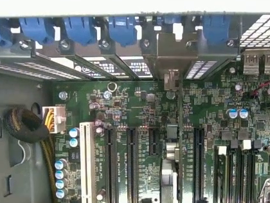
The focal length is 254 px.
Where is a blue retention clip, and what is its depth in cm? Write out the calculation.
Position in the image: (80, 29)
Edges: (67, 33), (92, 28)
Apparent span = √((92 - 67)² + (33 - 28)²) = 25 px
Real span ≈ 1.2 cm
Distance from the camera = focal length · real span / apparent span = 254 · 1.2 / 25 = 12.2 cm
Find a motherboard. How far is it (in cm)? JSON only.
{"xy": [266, 125], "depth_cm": 23.3}
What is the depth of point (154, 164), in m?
0.237
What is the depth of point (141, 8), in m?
0.082
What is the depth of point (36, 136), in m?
0.186
